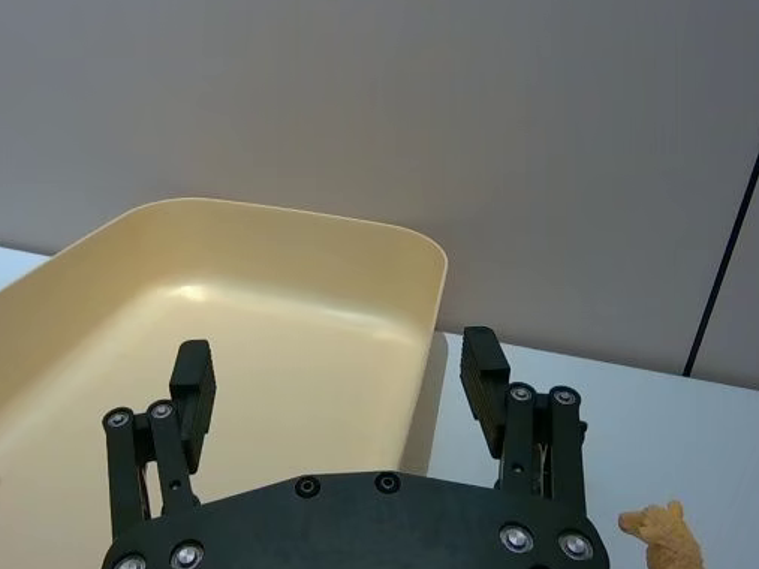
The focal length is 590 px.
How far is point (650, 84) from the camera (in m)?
0.360
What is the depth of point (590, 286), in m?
0.422
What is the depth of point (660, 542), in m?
0.233
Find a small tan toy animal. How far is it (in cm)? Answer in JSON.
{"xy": [662, 542], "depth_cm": 23.3}
